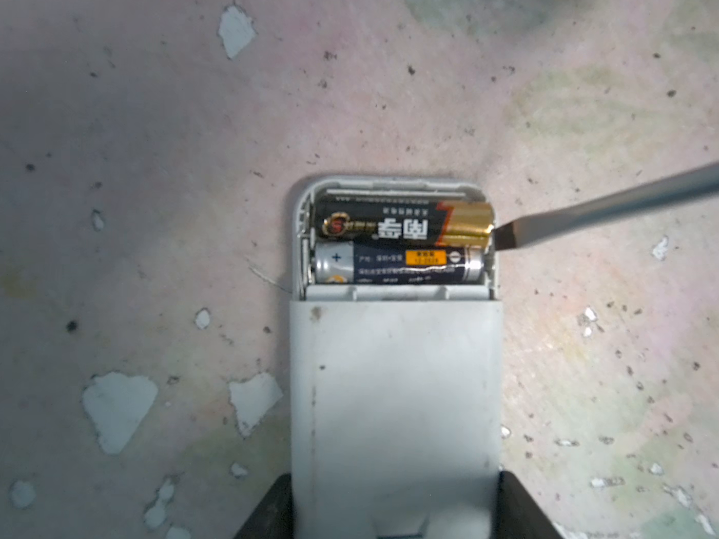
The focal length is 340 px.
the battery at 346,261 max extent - 1.7 in.
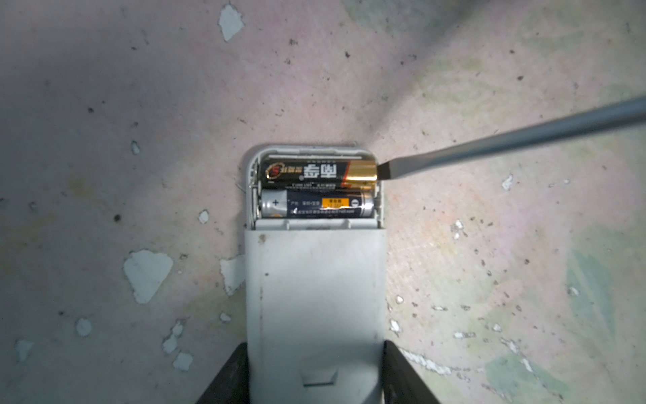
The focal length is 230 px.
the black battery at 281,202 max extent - 1.7 in.
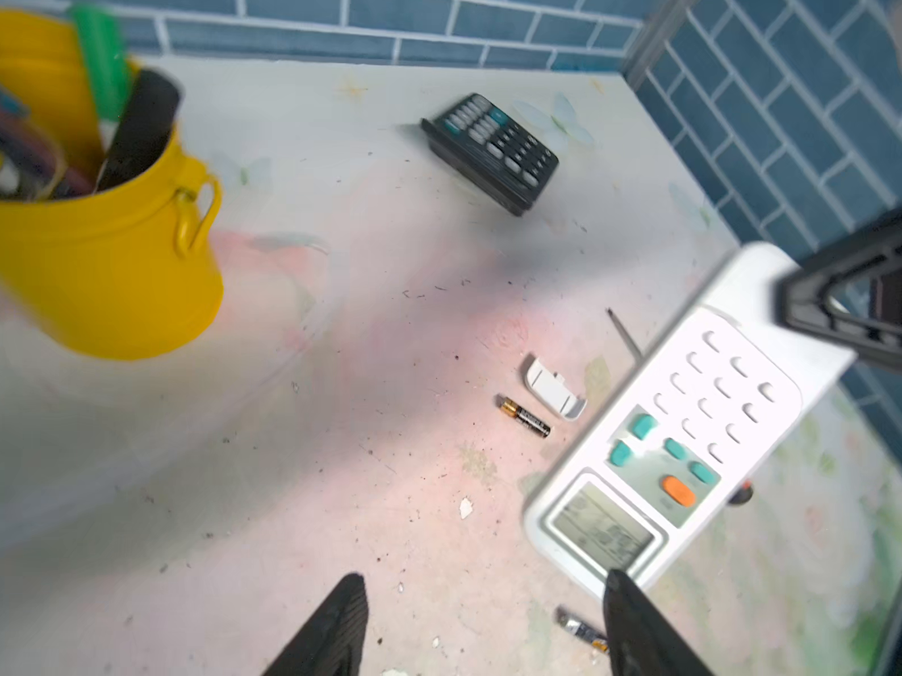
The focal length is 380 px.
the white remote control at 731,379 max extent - 4.5 in.
